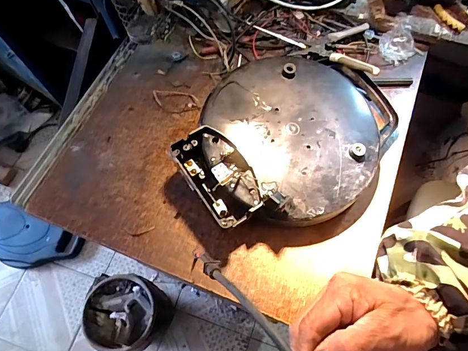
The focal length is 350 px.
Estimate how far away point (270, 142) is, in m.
0.57
